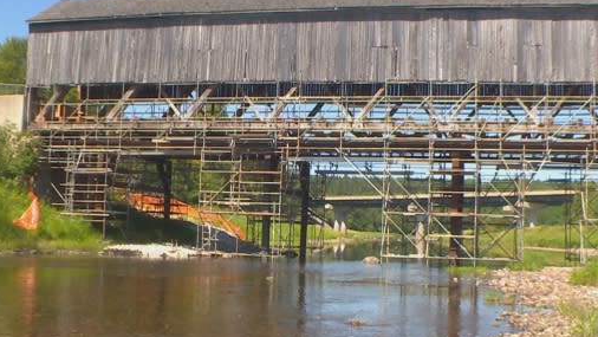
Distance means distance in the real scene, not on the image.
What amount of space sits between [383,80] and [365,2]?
3720mm

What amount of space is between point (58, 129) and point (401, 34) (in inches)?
641

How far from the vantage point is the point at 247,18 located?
30.5 metres

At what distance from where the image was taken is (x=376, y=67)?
29.0 metres

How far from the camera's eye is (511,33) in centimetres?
2796

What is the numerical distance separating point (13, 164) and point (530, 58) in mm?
23254

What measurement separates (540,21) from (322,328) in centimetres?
2070

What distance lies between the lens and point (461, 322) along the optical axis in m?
12.6

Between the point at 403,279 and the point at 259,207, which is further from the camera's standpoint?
the point at 259,207

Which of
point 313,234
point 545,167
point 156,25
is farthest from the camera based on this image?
point 313,234

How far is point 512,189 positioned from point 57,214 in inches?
1122

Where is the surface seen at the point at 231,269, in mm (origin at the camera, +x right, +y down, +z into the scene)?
(-2410, 3574, 23840)

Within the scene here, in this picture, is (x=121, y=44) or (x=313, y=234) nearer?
(x=121, y=44)

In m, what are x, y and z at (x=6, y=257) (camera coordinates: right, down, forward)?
(-10.67, 3.24, 24.78)

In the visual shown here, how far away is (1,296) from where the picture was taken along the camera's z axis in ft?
47.2

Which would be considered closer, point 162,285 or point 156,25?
point 162,285

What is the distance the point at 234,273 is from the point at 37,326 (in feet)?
36.6

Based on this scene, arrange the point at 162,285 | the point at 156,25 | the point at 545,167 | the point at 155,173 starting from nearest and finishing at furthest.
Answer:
the point at 162,285
the point at 545,167
the point at 156,25
the point at 155,173

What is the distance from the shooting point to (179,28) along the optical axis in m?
31.3

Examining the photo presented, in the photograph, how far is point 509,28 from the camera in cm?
2798

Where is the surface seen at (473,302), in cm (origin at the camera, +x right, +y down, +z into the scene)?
(413, 316, 1567)

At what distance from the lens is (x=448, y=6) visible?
2833 cm

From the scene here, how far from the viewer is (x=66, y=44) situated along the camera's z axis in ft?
108
